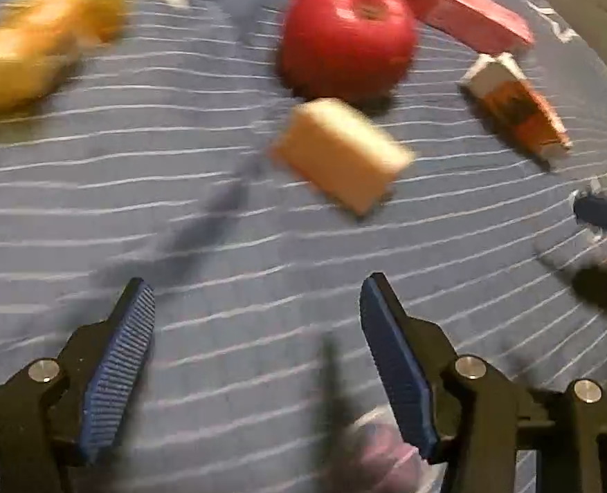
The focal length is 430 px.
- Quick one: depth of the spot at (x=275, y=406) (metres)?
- 0.137 metres
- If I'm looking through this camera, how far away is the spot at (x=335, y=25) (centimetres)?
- 18.8 centimetres
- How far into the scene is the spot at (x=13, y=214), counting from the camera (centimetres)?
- 13.1 centimetres
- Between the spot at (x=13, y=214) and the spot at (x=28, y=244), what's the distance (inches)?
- 0.6 inches
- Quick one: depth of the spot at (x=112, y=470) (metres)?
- 0.108 metres
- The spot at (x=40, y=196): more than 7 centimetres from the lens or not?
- yes
